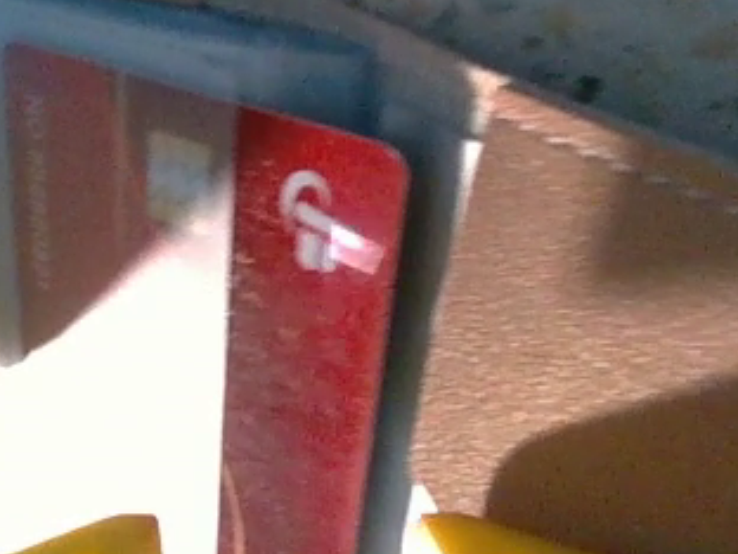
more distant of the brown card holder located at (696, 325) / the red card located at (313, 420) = red card
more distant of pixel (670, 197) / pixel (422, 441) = pixel (422, 441)
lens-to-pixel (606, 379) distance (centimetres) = 8
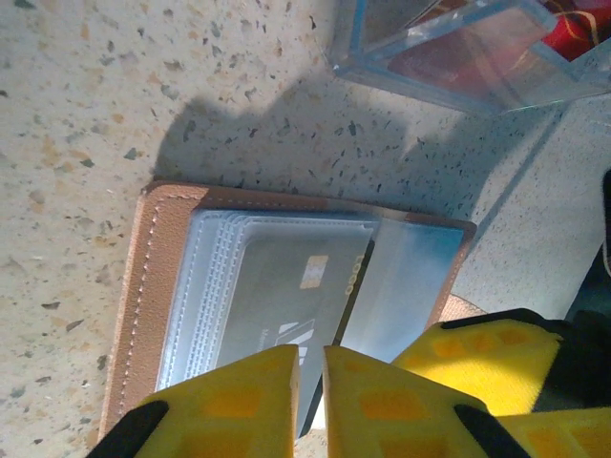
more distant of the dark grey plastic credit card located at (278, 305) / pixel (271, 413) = dark grey plastic credit card located at (278, 305)
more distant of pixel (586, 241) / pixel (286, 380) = pixel (586, 241)
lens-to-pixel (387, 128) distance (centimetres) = 13
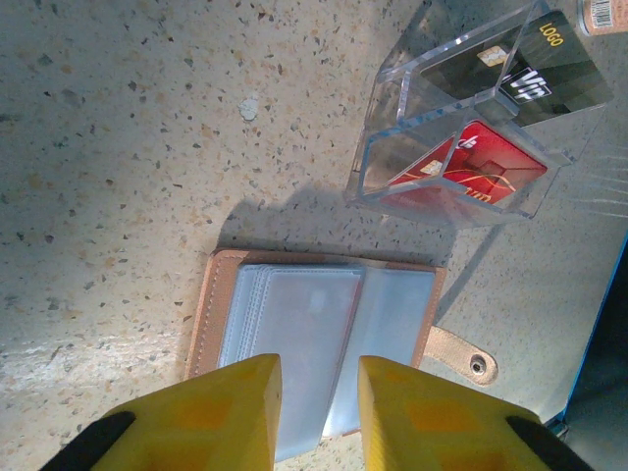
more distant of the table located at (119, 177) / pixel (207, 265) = pixel (207, 265)
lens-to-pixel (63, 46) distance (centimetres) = 10
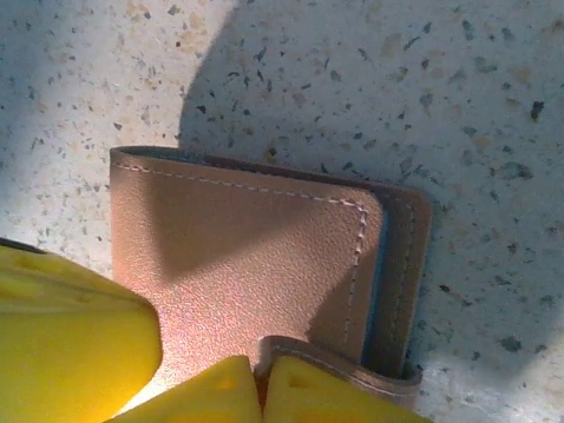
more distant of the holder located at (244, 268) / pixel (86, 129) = pixel (86, 129)
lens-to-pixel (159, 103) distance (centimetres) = 13
